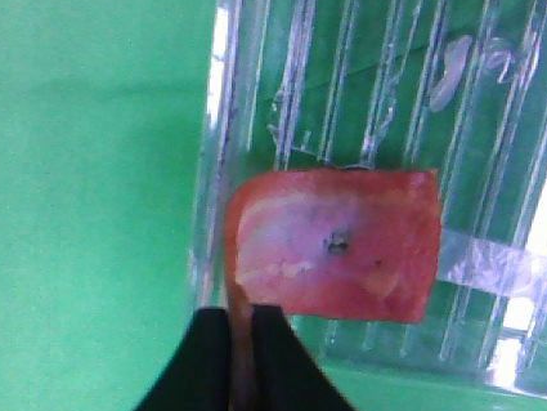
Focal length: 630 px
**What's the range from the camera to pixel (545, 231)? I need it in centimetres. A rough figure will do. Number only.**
18

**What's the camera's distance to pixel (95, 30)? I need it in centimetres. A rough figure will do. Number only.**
16

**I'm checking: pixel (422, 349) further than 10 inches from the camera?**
Nope

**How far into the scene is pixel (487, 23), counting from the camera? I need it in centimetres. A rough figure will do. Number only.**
16

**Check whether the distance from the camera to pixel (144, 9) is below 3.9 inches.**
Nope

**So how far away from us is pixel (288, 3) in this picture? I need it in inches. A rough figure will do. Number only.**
6

